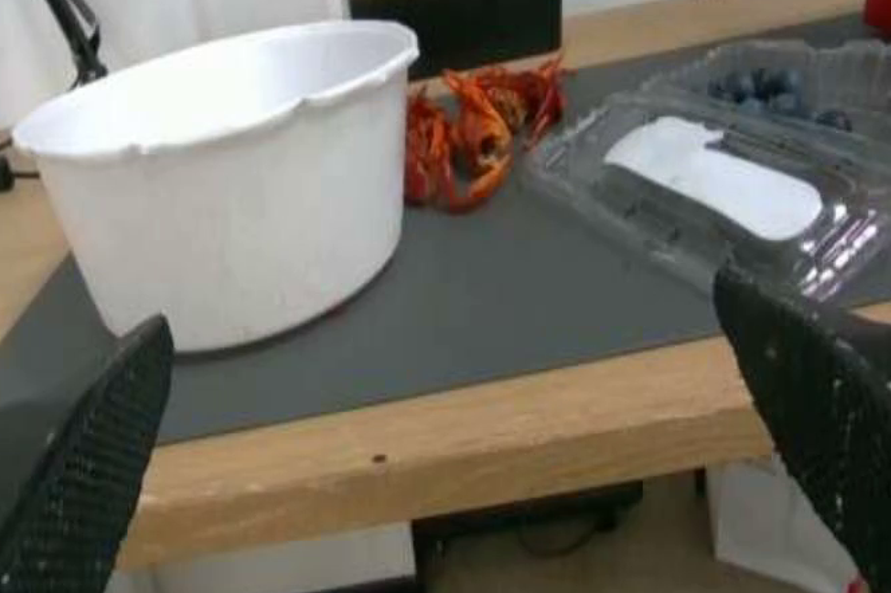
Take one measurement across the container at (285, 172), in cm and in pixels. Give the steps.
True size ≈ 17.7 cm
Edge pixels: (70, 244), (403, 133)
Apparent size = √((403 - 70)² + (244 - 133)²) = 351 px
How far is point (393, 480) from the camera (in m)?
0.253
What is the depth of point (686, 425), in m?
0.247
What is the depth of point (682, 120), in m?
0.408
